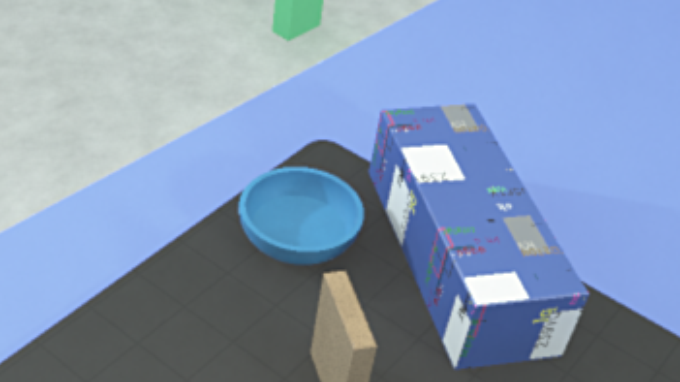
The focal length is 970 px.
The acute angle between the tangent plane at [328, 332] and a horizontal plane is 90 degrees.
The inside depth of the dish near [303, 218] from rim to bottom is 14 mm.
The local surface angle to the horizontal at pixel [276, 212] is 0 degrees.
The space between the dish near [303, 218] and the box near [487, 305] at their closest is 19 mm.
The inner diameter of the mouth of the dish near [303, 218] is 57 mm.
